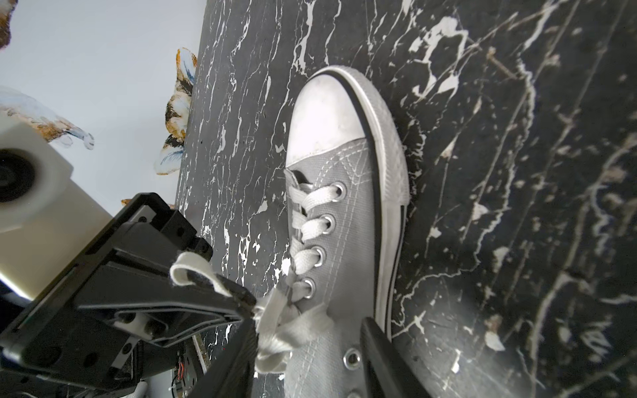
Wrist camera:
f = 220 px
**What's the distance from my viewpoint to the sneaker? Reply in plain English.**
I'd say 4.5 inches.

**how far to the white toe cap from the fingertips
Reply in plain English.**
It's 3.8 inches.

**hmm, the sneaker... left of my hand or right? Reply in plain English.**
Right, as far as I can tell.

**in my own camera frame should I move up or down so I'm pointing straight at the sneaker
Reply in plain English.**
That's a move up.

